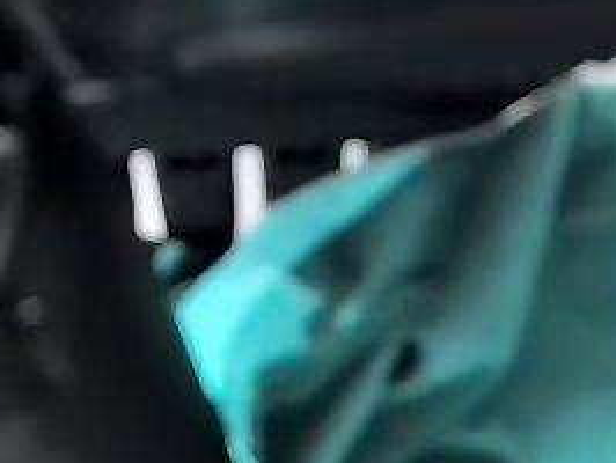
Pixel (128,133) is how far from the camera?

7.0 cm

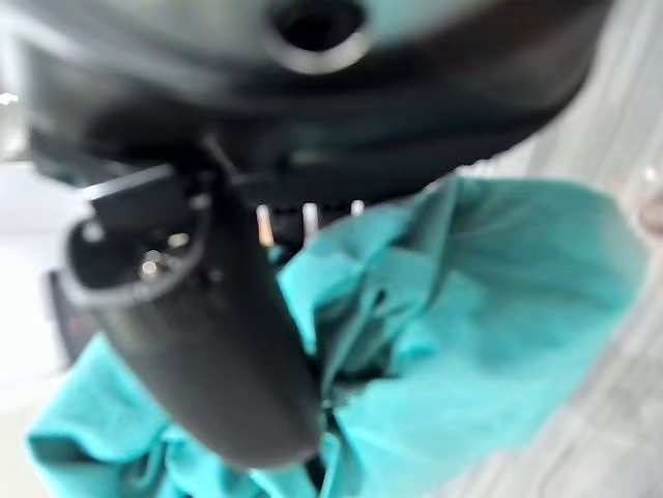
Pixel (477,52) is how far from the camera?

4.5 cm

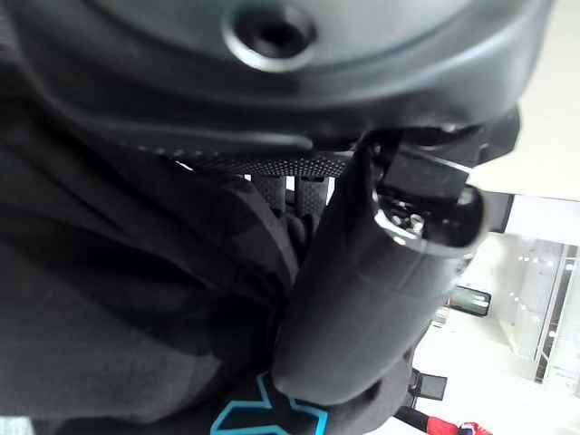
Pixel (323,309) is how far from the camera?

7.6 cm

